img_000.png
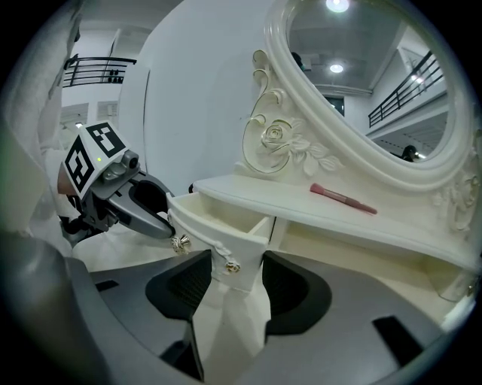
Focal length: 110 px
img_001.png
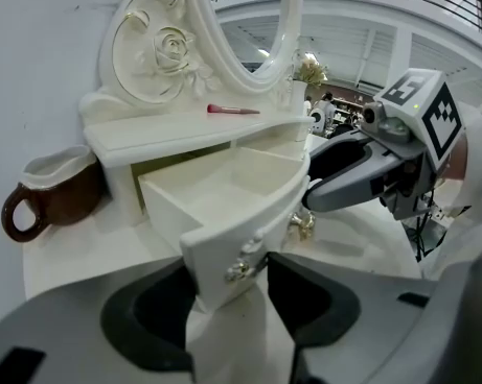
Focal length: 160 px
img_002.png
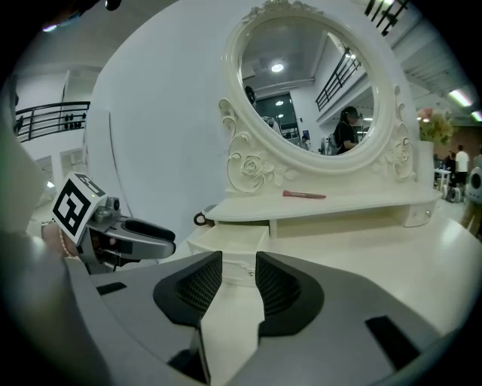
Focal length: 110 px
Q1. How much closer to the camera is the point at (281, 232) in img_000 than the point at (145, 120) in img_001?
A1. 2.5 cm

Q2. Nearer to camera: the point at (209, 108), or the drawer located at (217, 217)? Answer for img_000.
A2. the drawer located at (217, 217)

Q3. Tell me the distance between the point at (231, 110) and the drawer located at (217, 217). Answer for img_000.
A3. around 31.3 cm

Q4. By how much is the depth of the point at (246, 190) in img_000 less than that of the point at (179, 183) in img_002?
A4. 31.7 cm

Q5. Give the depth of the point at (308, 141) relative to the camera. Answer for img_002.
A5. around 375.1 cm

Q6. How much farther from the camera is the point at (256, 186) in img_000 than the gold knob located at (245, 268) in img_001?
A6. 11.6 cm

